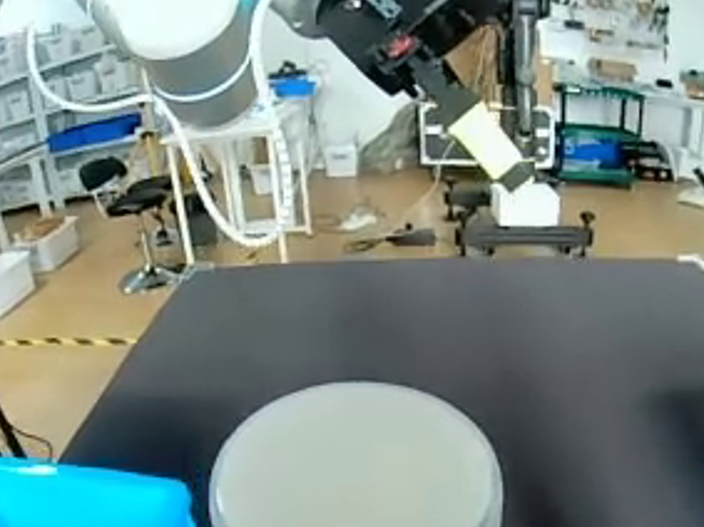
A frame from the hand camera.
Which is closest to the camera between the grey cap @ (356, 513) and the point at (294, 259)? Pretty sure it's the grey cap @ (356, 513).
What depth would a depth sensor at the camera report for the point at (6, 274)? It's about 2.34 metres away.
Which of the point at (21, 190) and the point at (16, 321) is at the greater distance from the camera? The farther one is the point at (21, 190).
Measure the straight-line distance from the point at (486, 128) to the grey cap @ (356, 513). approx 0.26 metres
